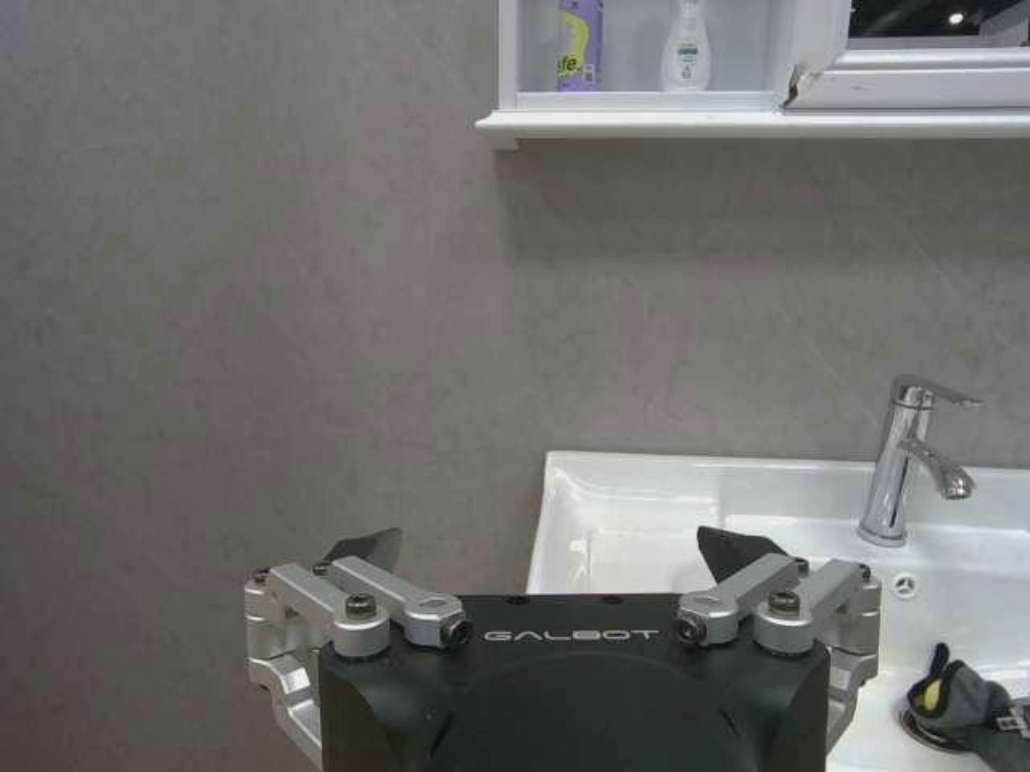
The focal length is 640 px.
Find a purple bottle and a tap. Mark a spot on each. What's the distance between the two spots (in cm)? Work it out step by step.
Purple bottle: at (581, 47), depth ≈ 62.5 cm
Tap: at (913, 394), depth ≈ 66.3 cm
Difference across the image ≈ 49.4 cm
Depth difference = 66.3 - 62.5 = 3.8 cm
Distance = √(difference across the image² + depth difference²) = √(49.4² + 3.8²) = 49.5 cm
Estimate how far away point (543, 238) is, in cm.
75.6
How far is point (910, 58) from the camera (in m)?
0.58
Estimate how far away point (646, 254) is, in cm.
74.8
